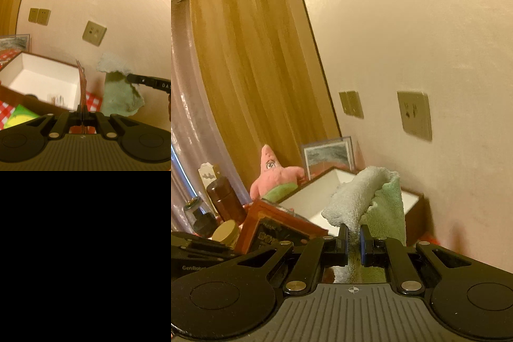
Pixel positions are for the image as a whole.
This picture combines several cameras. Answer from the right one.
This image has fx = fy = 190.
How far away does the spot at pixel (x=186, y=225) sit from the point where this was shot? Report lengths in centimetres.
130.2 cm
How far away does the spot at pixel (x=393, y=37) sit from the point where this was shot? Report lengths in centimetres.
29.5 cm
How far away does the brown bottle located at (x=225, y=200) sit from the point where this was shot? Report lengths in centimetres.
66.9 cm
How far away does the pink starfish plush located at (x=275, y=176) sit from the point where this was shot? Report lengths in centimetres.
71.9 cm
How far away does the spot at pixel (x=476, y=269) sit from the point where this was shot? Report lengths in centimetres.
5.3 cm
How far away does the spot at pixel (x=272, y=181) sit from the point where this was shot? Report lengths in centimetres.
71.3 cm
